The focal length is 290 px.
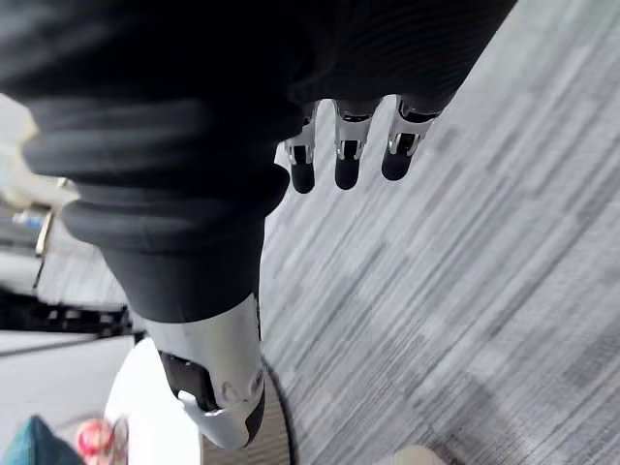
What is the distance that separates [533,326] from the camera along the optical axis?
0.494 m

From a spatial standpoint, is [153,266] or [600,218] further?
[600,218]

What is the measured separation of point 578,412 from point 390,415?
0.315 meters

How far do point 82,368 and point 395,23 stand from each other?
155.7 cm

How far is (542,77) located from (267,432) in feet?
3.130

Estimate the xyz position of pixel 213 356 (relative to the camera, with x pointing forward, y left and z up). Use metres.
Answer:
(0.075, 0.023, -0.029)

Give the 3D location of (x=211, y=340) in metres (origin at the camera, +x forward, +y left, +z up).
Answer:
(0.072, 0.022, -0.024)

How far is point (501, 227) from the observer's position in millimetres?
557

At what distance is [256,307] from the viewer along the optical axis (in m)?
0.086

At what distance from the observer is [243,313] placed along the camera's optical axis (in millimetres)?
75

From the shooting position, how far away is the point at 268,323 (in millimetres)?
926

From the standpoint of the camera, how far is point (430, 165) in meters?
0.678

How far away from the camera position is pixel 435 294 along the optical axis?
1.999 feet

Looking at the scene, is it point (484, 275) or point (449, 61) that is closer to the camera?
point (449, 61)

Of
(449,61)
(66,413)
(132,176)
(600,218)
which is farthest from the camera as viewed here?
(66,413)

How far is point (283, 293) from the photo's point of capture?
35.88 inches

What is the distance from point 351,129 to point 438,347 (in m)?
0.571

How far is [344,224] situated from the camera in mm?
811

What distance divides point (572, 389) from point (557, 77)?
0.554m

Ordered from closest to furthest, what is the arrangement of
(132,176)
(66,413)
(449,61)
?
(132,176) < (449,61) < (66,413)

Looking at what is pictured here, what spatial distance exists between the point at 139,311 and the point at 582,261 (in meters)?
0.636

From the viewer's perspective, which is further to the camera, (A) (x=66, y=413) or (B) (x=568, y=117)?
(A) (x=66, y=413)

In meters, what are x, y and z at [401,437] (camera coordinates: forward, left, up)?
(0.595, -0.202, -0.394)
